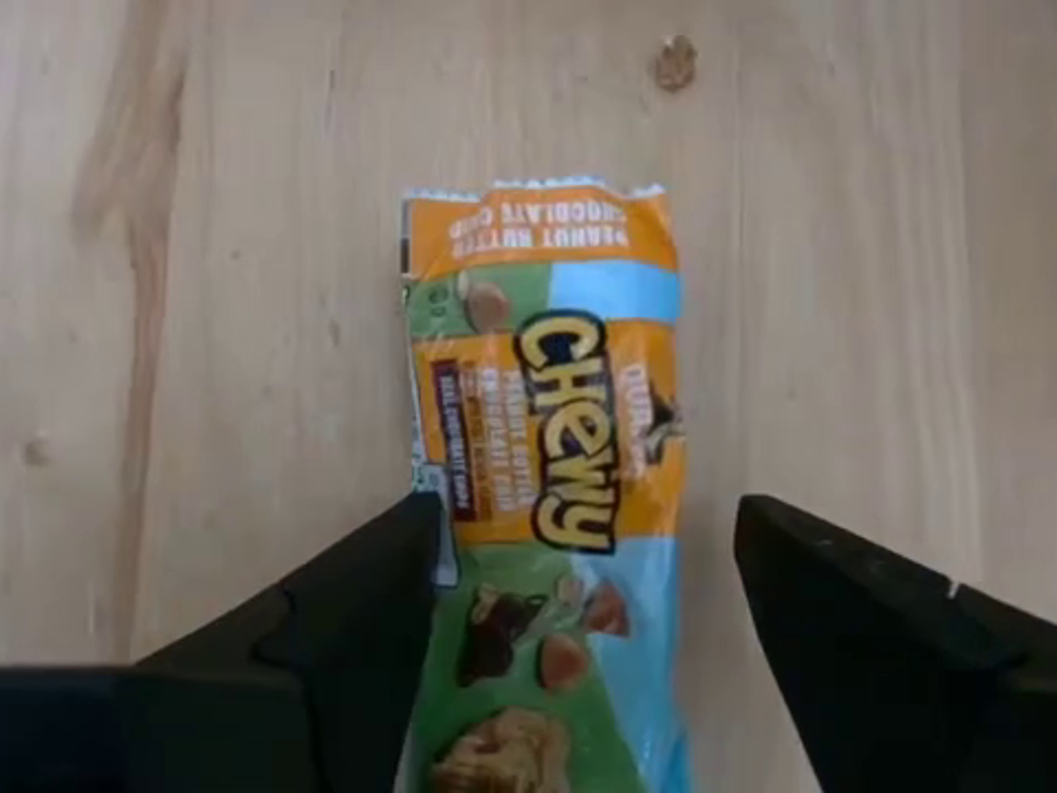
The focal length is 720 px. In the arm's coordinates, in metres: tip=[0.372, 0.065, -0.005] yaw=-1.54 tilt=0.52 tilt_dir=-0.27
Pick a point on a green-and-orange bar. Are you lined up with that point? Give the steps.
Green-and-orange bar: at (540, 560)
Spot straight below the gripper: (589, 523)
Offset right in the image ≈ -0.011 m
Offset up in the image ≈ -0.004 m
Image right, in the arm's axes = (cos(yaw), sin(yaw)) = (cos(-1.54), sin(-1.54)) = (0.031, -1.000)
Image up, in the arm's axes = (-sin(yaw), cos(yaw)) = (1.000, 0.031)
Move = offset right × image right + offset up × image up = -0.011 × (0.031, -1.000) + (-0.004) × (1.000, 0.031) = (-0.004, 0.011) m
Target = tip + move = (0.372, 0.065) + (-0.004, 0.011) = (0.368, 0.076) m
Length of the move = √((-0.004)² + 0.011²) = 0.012 m
Lined up (within 0.02 m)? 0.012 < 0.02, so yes
